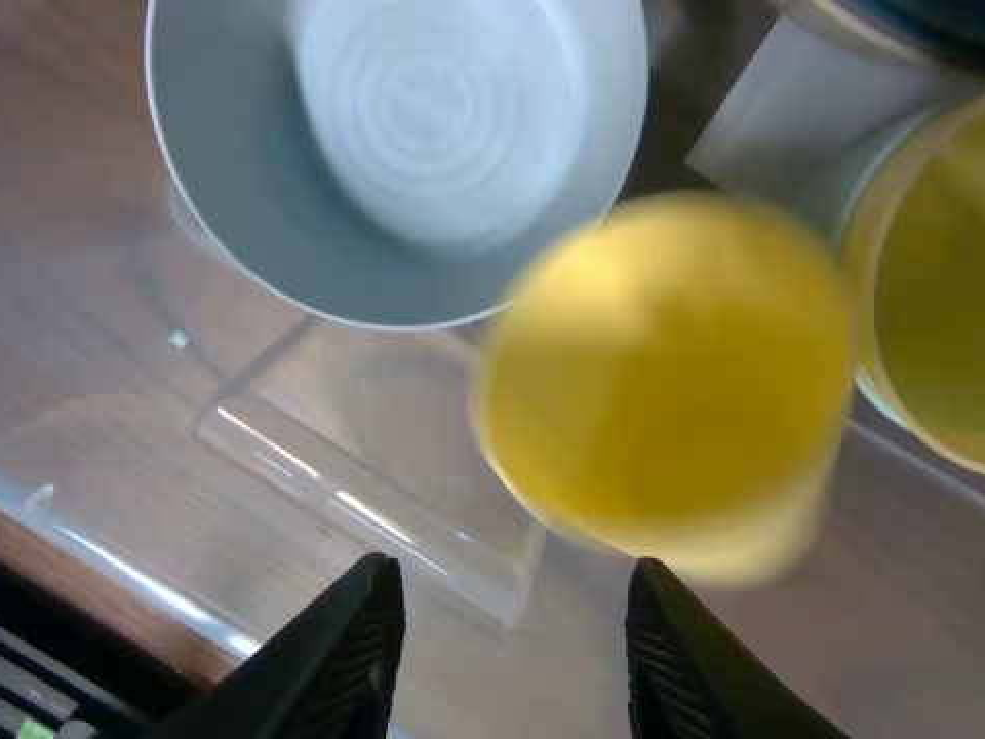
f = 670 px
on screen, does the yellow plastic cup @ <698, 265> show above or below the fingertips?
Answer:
In the camera image, the yellow plastic cup @ <698, 265> is above the fingertips.
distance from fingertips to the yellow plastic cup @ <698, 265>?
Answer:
The yellow plastic cup @ <698, 265> is 0.087 m away.
